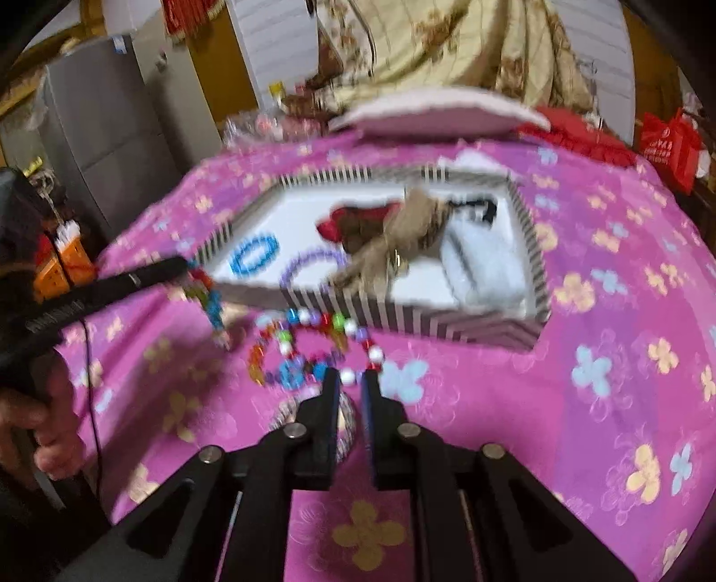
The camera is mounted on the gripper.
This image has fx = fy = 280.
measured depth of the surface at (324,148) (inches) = 22.8
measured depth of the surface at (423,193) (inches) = 8.3
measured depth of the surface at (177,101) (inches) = 43.5
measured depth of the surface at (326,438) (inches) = 3.0
